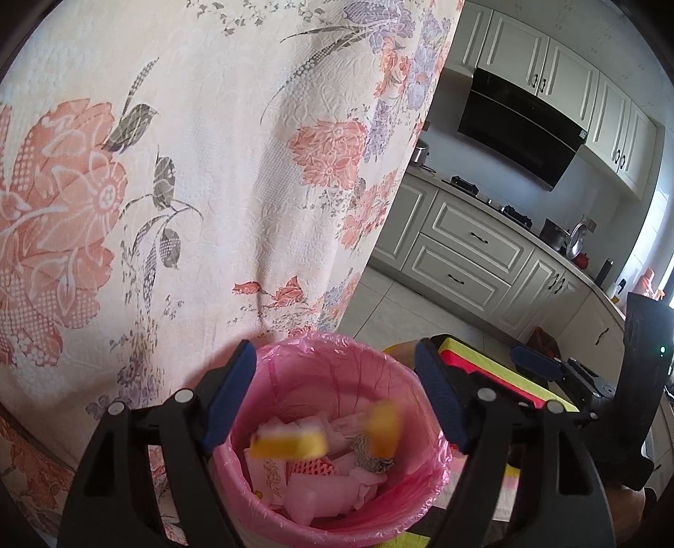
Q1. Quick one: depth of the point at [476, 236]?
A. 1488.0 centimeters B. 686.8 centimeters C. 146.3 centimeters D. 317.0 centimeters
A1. C

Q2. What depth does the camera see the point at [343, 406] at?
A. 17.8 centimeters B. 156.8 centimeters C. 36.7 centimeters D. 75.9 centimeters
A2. C

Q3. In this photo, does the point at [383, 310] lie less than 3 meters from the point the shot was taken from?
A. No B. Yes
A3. B

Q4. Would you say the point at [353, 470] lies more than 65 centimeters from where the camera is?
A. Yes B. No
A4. B

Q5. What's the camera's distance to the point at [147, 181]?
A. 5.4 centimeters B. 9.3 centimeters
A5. B

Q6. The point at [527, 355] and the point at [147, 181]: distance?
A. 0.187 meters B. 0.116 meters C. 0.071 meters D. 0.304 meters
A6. D

